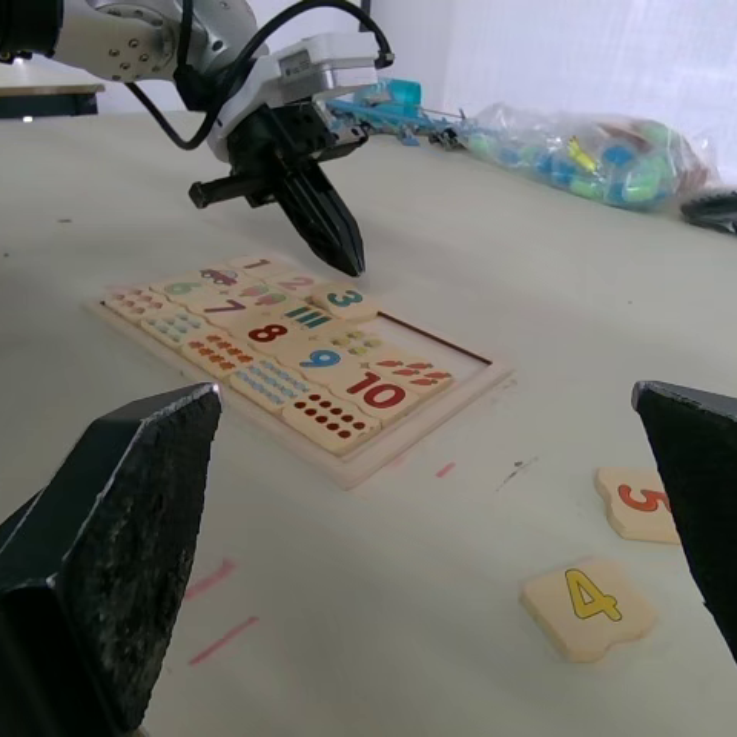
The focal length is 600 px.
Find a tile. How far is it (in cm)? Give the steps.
Position in the image: (587, 605)
Endpoints: (559, 572), (616, 642)
Size in the image = √((616 − 559)² + (642 − 572)²) = 90 px
True size ≈ 2.6 cm
Distance = focal length × true size ÷ size in the image = 600 × 2.6 ÷ 90 = 17.3 cm
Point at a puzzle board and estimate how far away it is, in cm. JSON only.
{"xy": [347, 384], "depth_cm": 27.8}
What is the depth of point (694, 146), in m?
0.624
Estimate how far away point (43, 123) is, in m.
0.712
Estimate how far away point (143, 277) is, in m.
0.367
